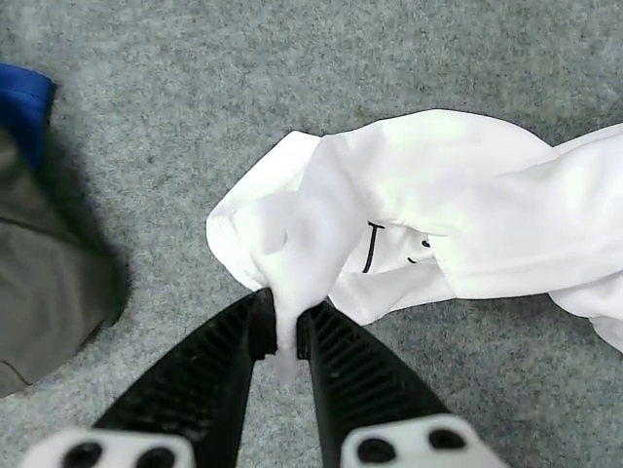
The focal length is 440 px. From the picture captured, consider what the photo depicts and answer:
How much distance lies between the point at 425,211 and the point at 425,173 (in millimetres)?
19

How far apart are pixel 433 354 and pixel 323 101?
5.80 inches

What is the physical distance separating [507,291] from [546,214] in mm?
34

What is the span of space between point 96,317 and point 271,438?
0.111 metres

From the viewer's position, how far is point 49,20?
25.6 centimetres

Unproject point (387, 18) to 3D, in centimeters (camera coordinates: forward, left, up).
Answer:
(24.3, -4.9, 11.5)

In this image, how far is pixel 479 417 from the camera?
0.230 m

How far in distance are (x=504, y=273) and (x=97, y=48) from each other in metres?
0.243

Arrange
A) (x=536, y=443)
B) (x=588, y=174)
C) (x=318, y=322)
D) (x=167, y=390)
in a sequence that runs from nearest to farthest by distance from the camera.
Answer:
(x=167, y=390) → (x=318, y=322) → (x=588, y=174) → (x=536, y=443)

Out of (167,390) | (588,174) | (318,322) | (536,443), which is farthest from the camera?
(536,443)

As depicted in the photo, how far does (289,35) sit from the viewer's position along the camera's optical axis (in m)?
0.246

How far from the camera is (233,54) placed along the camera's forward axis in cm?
24.8

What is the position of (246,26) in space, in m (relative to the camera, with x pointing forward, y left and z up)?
(0.248, 0.029, 0.113)

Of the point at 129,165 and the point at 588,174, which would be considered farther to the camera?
the point at 129,165

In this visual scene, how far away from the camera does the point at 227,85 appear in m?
0.248

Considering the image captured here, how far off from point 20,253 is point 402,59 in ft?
0.711

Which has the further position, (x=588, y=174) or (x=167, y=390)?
(x=588, y=174)

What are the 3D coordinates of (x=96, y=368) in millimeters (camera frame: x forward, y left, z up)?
(248, 113, -77)

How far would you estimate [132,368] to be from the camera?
0.813ft

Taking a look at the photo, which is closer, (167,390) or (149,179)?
(167,390)

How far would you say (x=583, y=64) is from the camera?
0.769 feet

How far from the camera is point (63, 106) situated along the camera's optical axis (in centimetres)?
25.4

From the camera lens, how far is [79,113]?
0.253m
